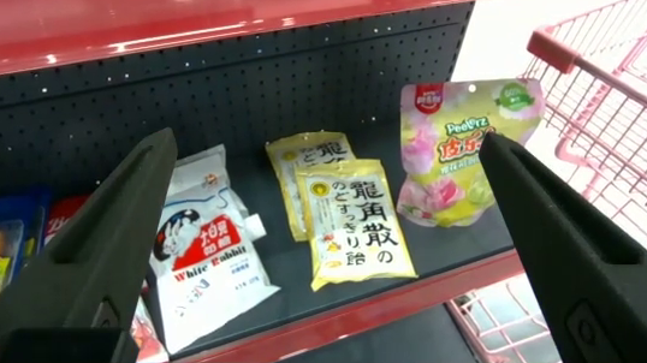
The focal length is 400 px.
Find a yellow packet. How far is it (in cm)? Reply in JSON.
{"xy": [351, 220], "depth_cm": 52.5}
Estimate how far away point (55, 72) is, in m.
0.476
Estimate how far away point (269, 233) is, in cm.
53.8
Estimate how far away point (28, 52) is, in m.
0.144
